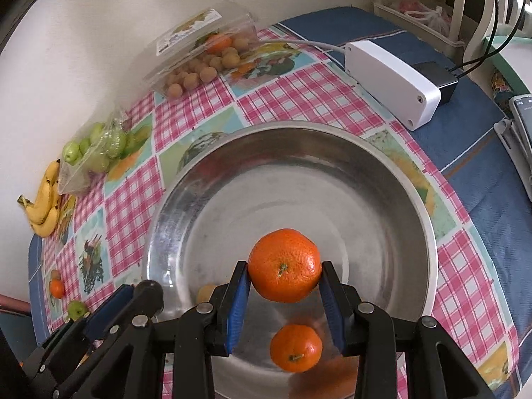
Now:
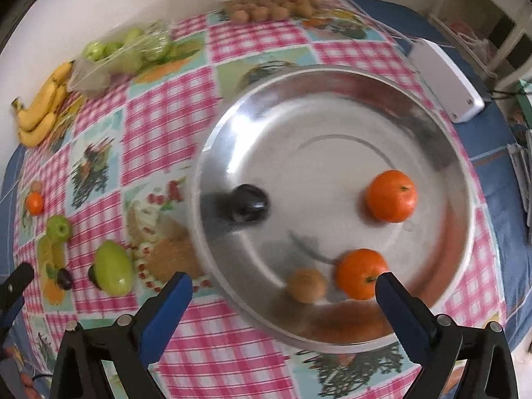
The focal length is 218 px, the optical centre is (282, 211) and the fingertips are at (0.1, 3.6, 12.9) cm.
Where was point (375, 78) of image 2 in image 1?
[287, 127]
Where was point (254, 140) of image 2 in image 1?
[191, 230]
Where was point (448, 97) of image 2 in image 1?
[397, 102]
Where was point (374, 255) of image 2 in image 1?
[299, 330]
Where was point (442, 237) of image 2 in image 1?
[401, 287]
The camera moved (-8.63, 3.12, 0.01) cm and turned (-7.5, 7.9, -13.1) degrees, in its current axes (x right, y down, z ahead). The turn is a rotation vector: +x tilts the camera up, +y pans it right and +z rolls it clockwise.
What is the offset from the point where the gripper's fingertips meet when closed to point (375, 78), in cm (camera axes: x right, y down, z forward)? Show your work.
Same point in image 1: (287, 127)
Lens distortion: too large to triangulate
Depth ≈ 16.0 cm
Right of the camera ≈ 8.6 cm
Down from the camera ≈ -12.3 cm
Offset = (right, down, depth) − fingertips = (8.6, -12.3, 16.0) − (0.1, 3.6, 12.9) = (8.5, -15.9, 3.1) cm
Between the fingers? no
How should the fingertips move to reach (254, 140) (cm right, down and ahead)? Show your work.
Same point in image 1: (191, 230)
Lens distortion: small
With the camera's turn undone = (191, 230) rotated by (7.5, -7.9, 13.1) degrees = (154, 176)
Disparity in x = 154 − 254 = -100 px
Pixels from centre = 154 − 282 = -128 px
Depth = (focal length × move right − pixels from centre × move ahead) / disparity = (218 × (-8.63) − (-128) × 0.01) / (-100) = (-1881.34 − (-1.28)) / (-100) = -1880.06 / (-100) = 18.8 cm
Right of the camera ≈ -2.5 cm
Down from the camera ≈ -6.4 cm
Offset = (right, down, depth) − fingertips = (-2.5, -6.4, 18.8) − (0.1, 3.6, 12.9) = (-2.6, -10.0, 5.9) cm
Between the fingers? no
